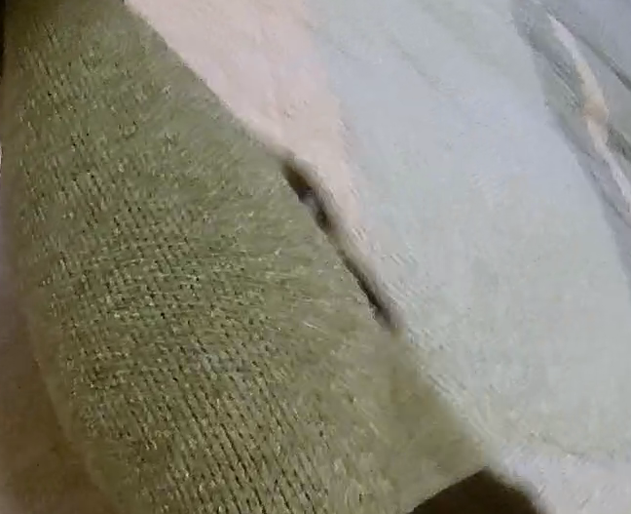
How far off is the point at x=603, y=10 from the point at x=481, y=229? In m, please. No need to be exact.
0.44
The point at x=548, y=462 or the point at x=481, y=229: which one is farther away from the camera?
point at x=481, y=229
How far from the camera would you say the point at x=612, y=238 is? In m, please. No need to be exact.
0.51
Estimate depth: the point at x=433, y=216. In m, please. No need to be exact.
0.45
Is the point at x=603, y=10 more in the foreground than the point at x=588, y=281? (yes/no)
no
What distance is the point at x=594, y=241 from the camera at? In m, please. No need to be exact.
0.50
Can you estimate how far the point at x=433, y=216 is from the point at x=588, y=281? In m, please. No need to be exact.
0.12
